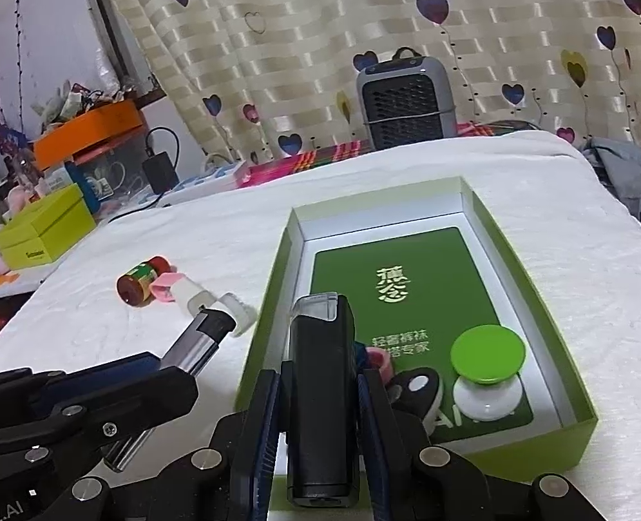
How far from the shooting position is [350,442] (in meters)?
0.097

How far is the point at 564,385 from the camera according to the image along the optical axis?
13.7 centimetres

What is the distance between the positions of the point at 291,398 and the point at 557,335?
0.115 m

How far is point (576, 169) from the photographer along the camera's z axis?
33.1 cm

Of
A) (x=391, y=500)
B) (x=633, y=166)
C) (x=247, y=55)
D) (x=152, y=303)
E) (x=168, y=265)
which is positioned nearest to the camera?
(x=391, y=500)

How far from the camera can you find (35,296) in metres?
0.486

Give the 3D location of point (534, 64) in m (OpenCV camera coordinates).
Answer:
(0.415, -0.387, 0.621)

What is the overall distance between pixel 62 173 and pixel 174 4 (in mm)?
470

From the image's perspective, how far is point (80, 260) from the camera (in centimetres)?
52.1

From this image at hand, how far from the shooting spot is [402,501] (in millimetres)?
66

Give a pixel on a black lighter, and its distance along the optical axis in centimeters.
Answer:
(321, 398), 10.4 centimeters

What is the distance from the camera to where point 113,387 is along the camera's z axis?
0.113 m

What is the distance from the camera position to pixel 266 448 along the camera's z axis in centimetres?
8.2

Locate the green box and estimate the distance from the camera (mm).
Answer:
[543,360], 165 mm

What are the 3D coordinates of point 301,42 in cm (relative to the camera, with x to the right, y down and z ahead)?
(-3.5, -42.6, 69.1)

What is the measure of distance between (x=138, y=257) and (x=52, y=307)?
0.137 meters

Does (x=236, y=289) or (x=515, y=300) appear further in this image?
(x=236, y=289)

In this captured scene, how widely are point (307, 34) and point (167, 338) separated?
0.640 metres

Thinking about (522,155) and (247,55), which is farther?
(247,55)
